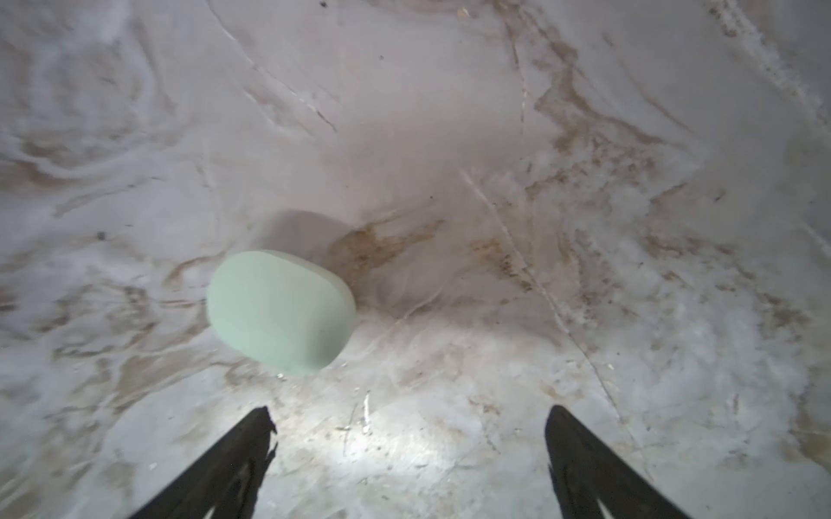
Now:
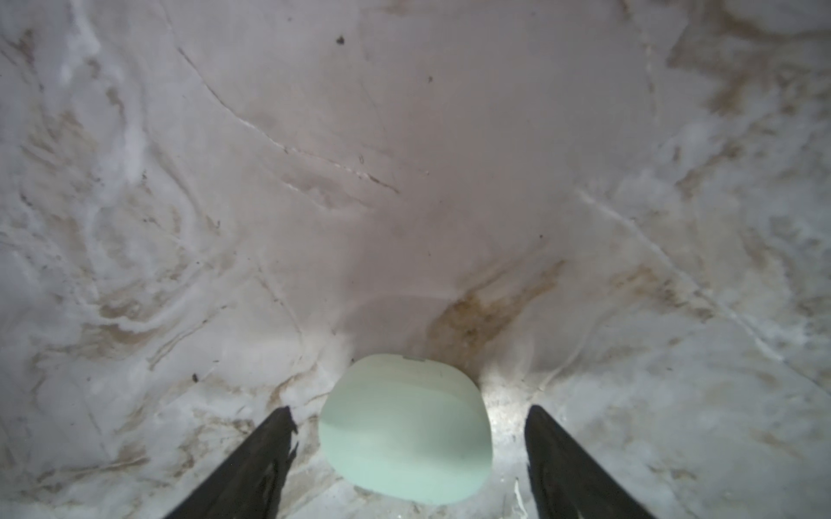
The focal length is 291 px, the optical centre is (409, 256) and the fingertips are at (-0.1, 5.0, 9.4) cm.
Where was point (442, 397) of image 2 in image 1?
[321, 283]
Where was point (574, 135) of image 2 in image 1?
[468, 132]
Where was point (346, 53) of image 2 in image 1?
[325, 15]
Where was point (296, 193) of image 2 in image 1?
[253, 104]
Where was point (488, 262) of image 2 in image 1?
[389, 205]
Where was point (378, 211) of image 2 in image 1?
[316, 140]
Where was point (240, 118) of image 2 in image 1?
[224, 28]
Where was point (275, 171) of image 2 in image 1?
[240, 80]
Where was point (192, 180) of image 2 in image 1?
[163, 61]
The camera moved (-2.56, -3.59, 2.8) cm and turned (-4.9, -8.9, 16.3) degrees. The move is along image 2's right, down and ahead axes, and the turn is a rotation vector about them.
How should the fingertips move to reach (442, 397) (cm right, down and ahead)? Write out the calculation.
In image 1: (321, 283)
Lens distortion: small
Corrected for the turn = (321, 283) rotated by (4.9, 8.9, -16.3) degrees = (375, 274)
Shift in y = 274 − 397 = -123 px
Pixels from centre = 274 − 256 = 18 px
Depth = (focal length × move down − pixels from centre × move ahead) / shift = (291 × (-3.59) − 18 × 2.8) / (-123) = (-1044.69 − 50.4) / (-123) = -1095.09 / (-123) = 8.9 cm
Right of the camera ≈ 1.0 cm
Down from the camera ≈ 4.0 cm
From the fingertips = (right, down, depth) − fingertips = (1.0, 4.0, 8.9) − (-0.1, 5.0, 9.4) = (1.1, -1.0, -0.5) cm
Between the fingers? maybe
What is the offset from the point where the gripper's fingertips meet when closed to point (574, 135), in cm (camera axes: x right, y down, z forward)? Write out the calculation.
In image 1: (468, 132)
Lens distortion: small
Corrected for the turn = (468, 132) rotated by (4.9, 8.9, -16.3) degrees = (475, 77)
Shift in x = 475 − 574 = -99 px
Pixels from centre = 475 − 409 = 66 px
Depth = (focal length × move right − pixels from centre × move ahead) / shift = (291 × (-2.56) − 66 × 2.8) / (-99) = (-744.96 − 184.8) / (-99) = -929.76 / (-99) = 9.4 cm
Right of the camera ≈ 5.4 cm
Down from the camera ≈ -3.7 cm
From the fingertips = (right, down, depth) − fingertips = (5.4, -3.7, 9.4) − (-0.1, 5.0, 9.4) = (5.5, -8.7, 0.0) cm
Between the fingers? no
